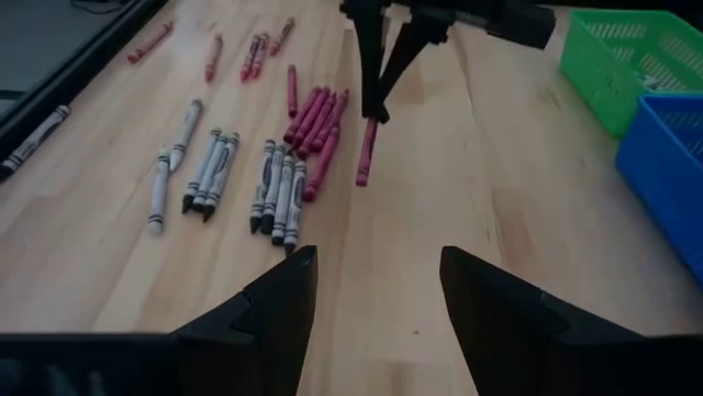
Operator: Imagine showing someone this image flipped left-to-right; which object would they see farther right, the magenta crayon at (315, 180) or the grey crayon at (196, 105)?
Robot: the grey crayon
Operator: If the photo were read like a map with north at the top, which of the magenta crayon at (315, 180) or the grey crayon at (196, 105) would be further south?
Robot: the magenta crayon
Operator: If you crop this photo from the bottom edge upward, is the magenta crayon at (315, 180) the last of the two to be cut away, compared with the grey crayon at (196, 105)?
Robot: no
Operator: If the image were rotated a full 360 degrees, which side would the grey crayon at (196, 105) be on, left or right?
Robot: left
